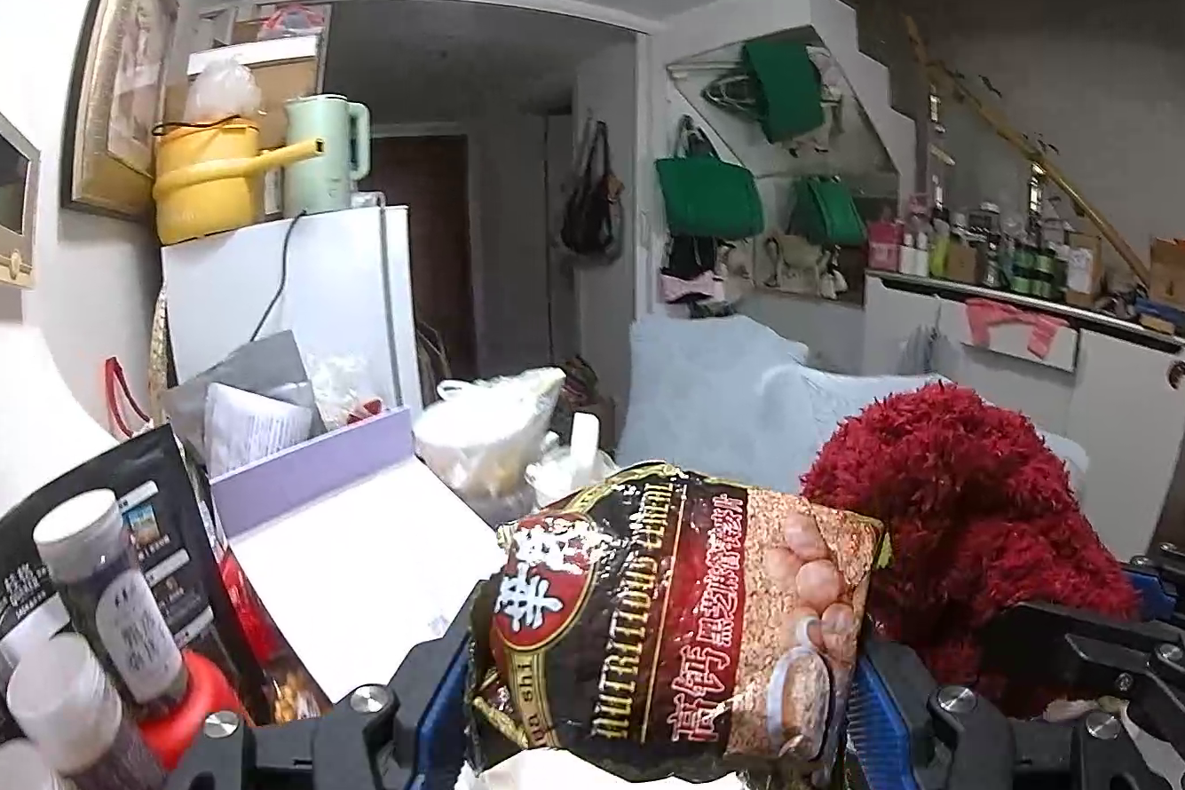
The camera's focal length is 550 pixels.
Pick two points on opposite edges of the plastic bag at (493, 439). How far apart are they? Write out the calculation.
Physical span ~ 13.1 cm
Edge pixels: (485, 382), (501, 496)
Apparent span = sqrt((501 - 485)**2 + (496 - 382)**2) = 115 px
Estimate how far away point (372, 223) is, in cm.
88.9
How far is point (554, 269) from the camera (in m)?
3.133
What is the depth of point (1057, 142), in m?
1.326
